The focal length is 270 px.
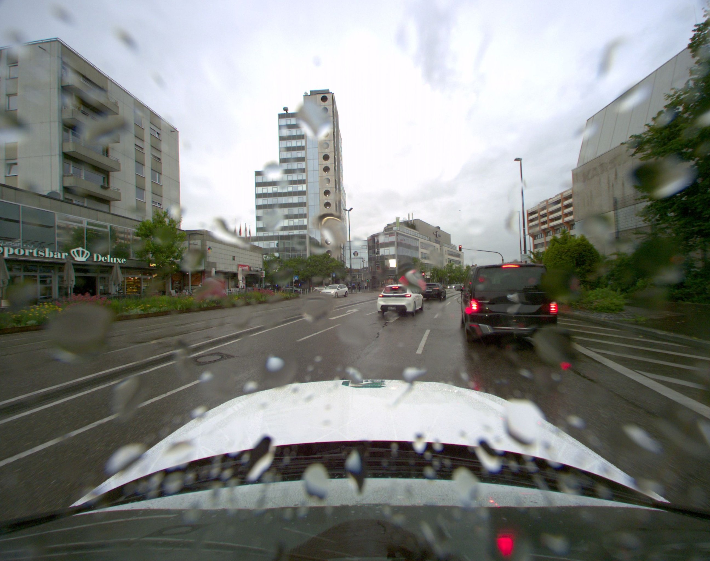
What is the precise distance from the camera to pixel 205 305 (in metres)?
16.3

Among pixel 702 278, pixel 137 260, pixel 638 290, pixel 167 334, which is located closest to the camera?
pixel 167 334

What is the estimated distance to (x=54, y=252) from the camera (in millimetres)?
19095

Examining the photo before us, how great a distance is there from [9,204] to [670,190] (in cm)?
3638

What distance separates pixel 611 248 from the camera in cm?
2054

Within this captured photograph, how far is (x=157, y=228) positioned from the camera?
24.4 metres

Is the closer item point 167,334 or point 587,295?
point 167,334

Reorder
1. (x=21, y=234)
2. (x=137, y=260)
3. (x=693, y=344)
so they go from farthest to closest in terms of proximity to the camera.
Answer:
1. (x=137, y=260)
2. (x=21, y=234)
3. (x=693, y=344)

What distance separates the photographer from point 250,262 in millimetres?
40997

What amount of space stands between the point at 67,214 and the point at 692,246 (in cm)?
3879

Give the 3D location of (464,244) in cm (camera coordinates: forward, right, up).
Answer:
(4104, 1616, 527)

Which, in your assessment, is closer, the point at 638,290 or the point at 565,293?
the point at 565,293

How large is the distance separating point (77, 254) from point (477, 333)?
27.5 meters

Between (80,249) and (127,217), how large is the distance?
7.83m

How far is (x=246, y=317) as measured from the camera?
12.3 metres

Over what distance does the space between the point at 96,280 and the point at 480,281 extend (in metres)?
29.4

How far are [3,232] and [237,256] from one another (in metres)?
21.5

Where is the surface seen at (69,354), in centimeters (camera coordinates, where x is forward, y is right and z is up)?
(633, -692, -178)

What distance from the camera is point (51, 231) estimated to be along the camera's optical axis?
18.9m

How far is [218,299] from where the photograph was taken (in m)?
18.0

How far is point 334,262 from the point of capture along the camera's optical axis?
6964cm

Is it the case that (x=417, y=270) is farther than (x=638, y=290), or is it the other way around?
(x=417, y=270)

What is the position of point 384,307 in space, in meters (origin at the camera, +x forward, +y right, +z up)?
(11.33, 1.06, -1.21)
